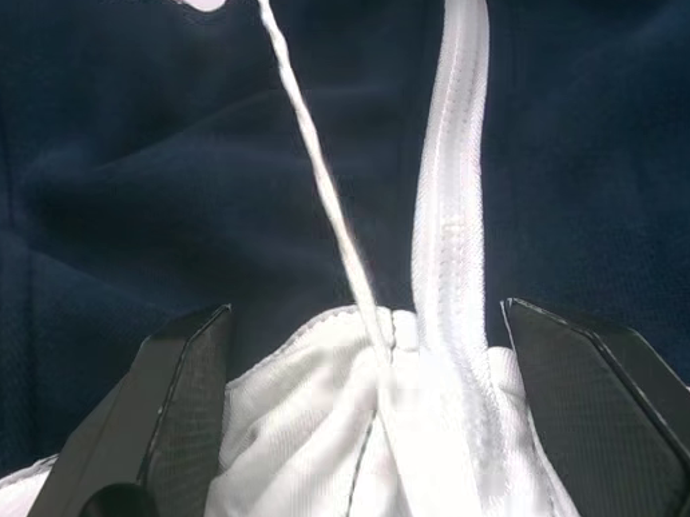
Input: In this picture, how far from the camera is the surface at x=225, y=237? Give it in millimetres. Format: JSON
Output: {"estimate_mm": 106}
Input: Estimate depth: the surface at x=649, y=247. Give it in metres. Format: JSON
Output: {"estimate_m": 0.111}
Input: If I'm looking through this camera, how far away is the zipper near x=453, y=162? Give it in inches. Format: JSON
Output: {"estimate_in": 4.7}
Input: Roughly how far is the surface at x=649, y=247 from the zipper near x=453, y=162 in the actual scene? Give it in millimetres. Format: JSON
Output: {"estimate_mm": 44}
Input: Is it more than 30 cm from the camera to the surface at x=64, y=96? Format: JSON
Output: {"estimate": false}
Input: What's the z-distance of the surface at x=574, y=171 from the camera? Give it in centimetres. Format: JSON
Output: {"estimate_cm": 12.1}
